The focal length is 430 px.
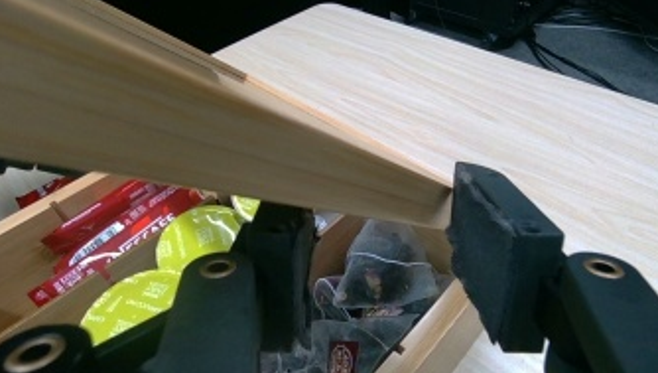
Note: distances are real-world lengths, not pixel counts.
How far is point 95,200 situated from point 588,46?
6.521ft

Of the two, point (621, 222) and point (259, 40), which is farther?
point (259, 40)

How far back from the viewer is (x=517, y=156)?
36.1cm

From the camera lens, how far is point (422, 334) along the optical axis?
183 millimetres

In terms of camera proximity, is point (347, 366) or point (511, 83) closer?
point (347, 366)

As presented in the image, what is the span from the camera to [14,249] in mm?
258

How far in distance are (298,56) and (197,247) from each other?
0.343 metres

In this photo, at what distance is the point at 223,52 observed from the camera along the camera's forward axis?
540 millimetres

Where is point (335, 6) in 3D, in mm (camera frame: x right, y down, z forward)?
(10, -261, 611)

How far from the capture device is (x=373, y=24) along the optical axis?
56.3 centimetres

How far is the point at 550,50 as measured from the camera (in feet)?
5.627

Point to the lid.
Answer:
[184, 143]

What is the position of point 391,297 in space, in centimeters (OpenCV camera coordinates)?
(3.1, 5.5, 21.7)

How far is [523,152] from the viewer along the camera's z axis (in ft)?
1.196

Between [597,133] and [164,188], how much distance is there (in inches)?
14.32

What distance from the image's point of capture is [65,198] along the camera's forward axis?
0.264 meters

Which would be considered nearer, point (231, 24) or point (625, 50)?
point (231, 24)

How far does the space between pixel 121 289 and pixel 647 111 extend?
45.7 cm
